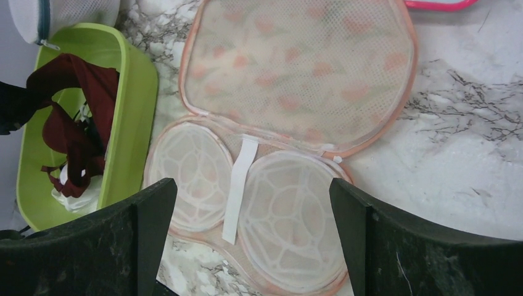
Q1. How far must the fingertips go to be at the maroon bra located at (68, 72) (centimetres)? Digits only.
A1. 41.9

